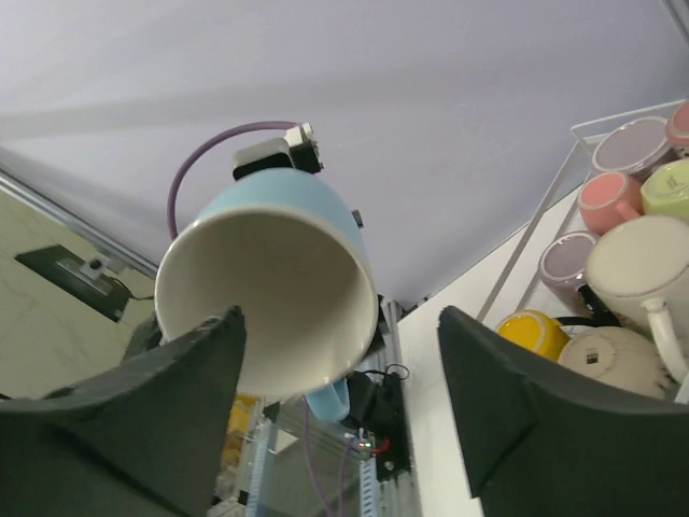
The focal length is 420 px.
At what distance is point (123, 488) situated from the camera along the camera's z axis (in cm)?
7.0

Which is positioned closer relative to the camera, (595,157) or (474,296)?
(595,157)

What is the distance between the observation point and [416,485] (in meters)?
0.632

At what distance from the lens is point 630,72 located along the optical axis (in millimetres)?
718

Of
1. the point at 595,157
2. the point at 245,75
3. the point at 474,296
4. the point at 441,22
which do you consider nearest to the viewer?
the point at 595,157

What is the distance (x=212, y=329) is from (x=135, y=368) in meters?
0.028

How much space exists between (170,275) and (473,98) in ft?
2.364

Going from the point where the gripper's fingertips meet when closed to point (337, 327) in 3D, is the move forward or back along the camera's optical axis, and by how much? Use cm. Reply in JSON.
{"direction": "forward", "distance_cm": 3.6}

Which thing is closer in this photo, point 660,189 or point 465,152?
point 660,189

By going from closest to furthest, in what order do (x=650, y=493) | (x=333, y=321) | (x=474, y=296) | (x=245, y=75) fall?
(x=650, y=493)
(x=333, y=321)
(x=245, y=75)
(x=474, y=296)

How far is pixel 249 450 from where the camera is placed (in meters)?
1.106

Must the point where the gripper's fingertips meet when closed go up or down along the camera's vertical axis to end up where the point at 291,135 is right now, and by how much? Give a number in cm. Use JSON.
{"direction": "up", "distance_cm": 10.7}

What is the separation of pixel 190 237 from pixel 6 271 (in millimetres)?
3202

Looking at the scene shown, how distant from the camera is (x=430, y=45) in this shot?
0.693 m

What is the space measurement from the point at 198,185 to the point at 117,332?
244.9 cm

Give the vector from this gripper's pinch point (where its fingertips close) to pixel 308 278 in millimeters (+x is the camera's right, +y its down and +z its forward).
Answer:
(-18, -9, 61)

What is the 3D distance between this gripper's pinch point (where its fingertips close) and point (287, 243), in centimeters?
7.2

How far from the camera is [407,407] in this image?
2.461ft

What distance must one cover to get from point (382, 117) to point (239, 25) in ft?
0.926

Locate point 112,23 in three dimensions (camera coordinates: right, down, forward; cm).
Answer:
(-37.8, -38.6, 67.1)

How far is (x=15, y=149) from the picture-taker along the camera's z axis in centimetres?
79.3

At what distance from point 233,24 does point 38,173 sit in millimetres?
499

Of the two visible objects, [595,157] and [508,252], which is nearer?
[595,157]

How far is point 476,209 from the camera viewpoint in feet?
2.846

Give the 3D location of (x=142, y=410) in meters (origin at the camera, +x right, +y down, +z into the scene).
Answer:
(-0.036, 0.027, 0.074)

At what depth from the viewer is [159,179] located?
82.6 centimetres

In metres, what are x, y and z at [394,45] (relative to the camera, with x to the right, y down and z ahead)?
(0.080, -0.359, 0.693)
